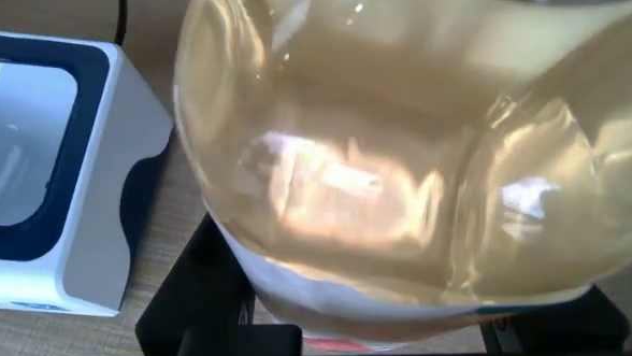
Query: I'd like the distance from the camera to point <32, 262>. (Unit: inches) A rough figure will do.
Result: About 5 in from the camera.
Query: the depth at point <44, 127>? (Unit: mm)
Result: That's 159 mm.
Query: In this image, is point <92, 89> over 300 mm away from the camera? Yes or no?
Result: no
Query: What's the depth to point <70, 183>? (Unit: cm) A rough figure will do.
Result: The camera is 14 cm from point <70, 183>.
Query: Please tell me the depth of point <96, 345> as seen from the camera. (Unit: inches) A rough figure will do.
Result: 7 in, roughly.
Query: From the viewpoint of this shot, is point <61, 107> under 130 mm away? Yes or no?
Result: no
